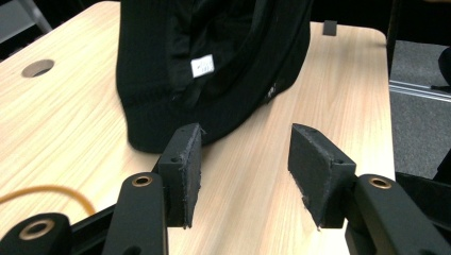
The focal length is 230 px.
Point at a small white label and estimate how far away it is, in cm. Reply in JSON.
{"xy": [202, 66], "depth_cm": 31.4}
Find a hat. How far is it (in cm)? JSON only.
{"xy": [212, 53], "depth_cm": 32.1}
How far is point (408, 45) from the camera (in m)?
1.47
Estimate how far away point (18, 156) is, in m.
0.26
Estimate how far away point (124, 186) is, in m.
0.07
